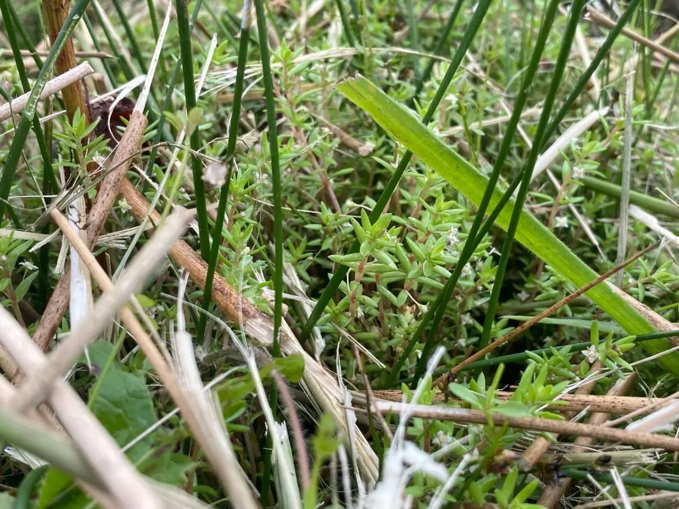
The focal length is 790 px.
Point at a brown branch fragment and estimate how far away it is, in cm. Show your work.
Location: (537, 318)
Opposite edges: (434, 383), (656, 243)
Apparent size = sqrt((656 - 434)^2 + (383 - 243)^2) = 262 px
Physical size: about 6.4 cm
Distance from the camera = focal length * physical size / apparent size = 790 * 6.4 / 262 = 19.3 cm
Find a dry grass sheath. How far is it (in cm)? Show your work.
Location: (261, 330)
Opposite edges: (123, 181), (377, 476)
Apparent size = sqrt((377 - 123)^2 + (476 - 181)^2) = 389 px
Physical size: about 9.4 cm
Distance from the camera = focal length * physical size / apparent size = 790 * 9.4 / 389 = 19.1 cm
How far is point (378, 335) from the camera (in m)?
0.215
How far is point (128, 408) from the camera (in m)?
0.164
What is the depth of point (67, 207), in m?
0.203
